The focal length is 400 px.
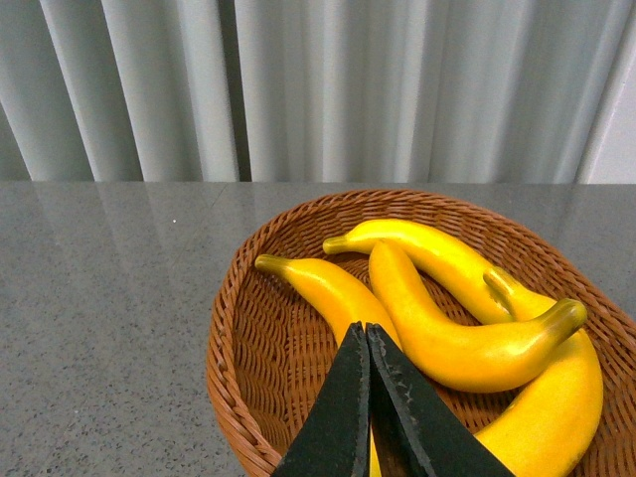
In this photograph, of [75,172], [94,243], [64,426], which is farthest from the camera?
[75,172]

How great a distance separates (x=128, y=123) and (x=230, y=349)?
1.754 ft

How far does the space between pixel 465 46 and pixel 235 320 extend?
0.510m

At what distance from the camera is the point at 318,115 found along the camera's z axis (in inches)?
23.62

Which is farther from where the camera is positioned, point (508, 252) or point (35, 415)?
point (508, 252)

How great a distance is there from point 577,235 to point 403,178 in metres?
0.258

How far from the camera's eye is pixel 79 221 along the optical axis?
0.508 m

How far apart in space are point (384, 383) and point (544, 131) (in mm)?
650

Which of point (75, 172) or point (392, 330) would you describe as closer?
point (392, 330)

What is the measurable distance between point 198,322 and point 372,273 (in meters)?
0.154

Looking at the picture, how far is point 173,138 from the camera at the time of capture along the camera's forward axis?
0.627m

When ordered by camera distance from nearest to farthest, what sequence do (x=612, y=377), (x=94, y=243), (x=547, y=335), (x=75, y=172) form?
(x=547, y=335)
(x=612, y=377)
(x=94, y=243)
(x=75, y=172)

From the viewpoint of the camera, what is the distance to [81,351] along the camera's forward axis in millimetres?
309

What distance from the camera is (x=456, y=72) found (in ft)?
1.862

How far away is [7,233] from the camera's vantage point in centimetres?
48.2

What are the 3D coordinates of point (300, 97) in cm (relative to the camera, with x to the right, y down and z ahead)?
(-2.7, -22.0, 59.7)

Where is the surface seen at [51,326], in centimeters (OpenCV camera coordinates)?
(-22.8, 7.1, 33.4)

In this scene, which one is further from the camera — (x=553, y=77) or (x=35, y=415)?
(x=553, y=77)

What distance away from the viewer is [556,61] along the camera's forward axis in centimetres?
54.8

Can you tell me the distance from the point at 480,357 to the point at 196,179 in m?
0.550

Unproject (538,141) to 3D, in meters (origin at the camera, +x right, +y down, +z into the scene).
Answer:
(0.339, -0.157, 0.608)

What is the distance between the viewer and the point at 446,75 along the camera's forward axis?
573mm

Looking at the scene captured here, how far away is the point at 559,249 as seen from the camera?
0.446 meters
